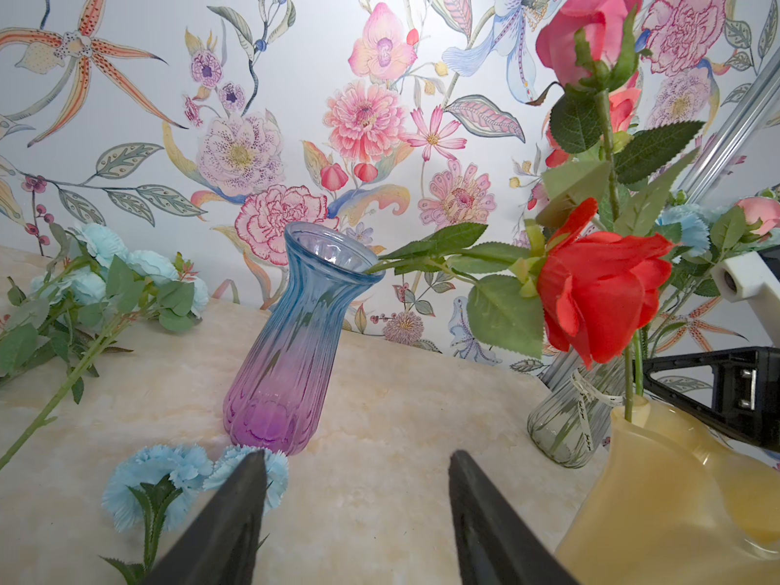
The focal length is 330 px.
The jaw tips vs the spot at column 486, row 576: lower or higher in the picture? Higher
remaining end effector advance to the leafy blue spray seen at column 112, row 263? 28.5 cm
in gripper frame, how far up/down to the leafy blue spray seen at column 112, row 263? 6.2 cm down
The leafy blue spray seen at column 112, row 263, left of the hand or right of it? Left
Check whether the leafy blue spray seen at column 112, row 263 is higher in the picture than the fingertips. Yes
